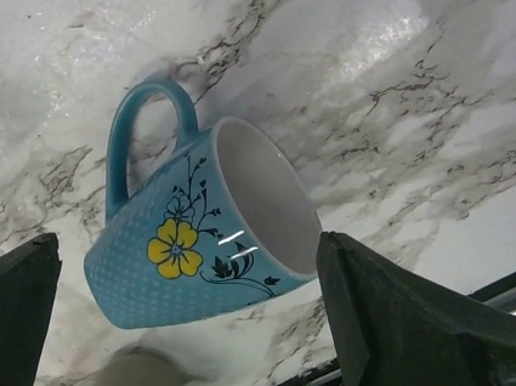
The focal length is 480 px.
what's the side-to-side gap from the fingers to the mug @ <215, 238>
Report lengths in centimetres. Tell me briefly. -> From here, 0.8 centimetres right.
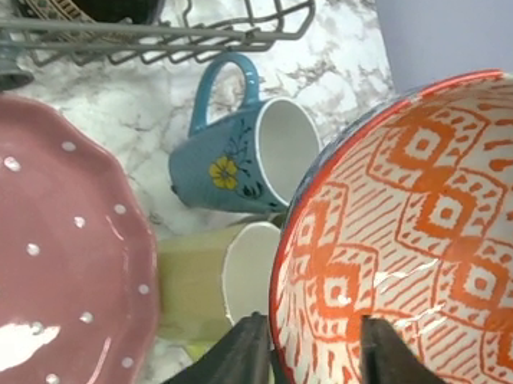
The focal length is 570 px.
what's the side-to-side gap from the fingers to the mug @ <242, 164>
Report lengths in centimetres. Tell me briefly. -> From here, 6.1 centimetres left.
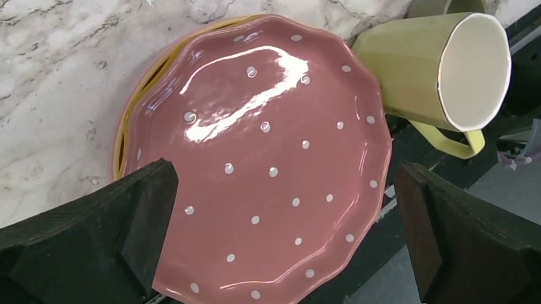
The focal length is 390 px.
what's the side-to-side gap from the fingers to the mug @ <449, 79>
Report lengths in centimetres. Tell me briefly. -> From here, 11.7 centimetres right.
